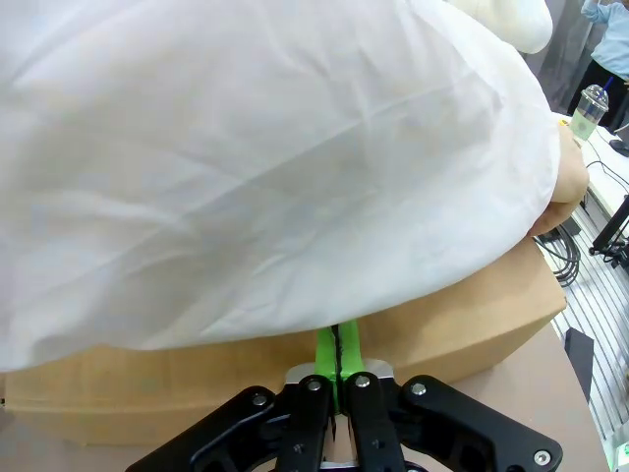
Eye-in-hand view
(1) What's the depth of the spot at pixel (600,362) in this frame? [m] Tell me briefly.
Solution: Close to 0.453 m.
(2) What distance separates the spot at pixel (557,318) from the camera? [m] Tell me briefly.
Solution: Approximately 0.501 m.
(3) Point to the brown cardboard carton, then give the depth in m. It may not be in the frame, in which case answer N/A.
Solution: (463,320), 0.191 m
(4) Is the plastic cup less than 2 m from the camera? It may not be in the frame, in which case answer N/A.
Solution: yep
